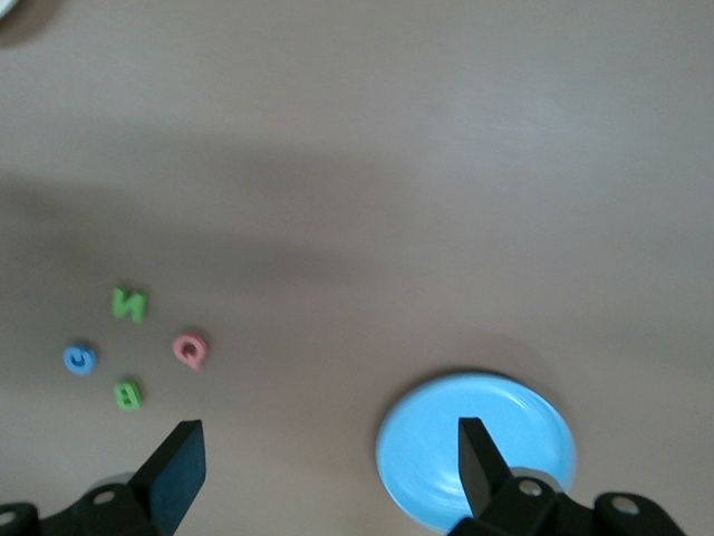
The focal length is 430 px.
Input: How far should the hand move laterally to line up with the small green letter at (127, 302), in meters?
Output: 0.225 meters to the left
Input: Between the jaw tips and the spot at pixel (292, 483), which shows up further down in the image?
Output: the spot at pixel (292, 483)
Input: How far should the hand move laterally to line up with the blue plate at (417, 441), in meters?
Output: 0.076 meters to the right
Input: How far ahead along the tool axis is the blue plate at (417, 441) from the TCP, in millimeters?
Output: 282 millimeters
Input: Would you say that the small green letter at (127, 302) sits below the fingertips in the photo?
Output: no
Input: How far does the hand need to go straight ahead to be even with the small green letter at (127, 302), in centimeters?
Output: 28.1 centimeters
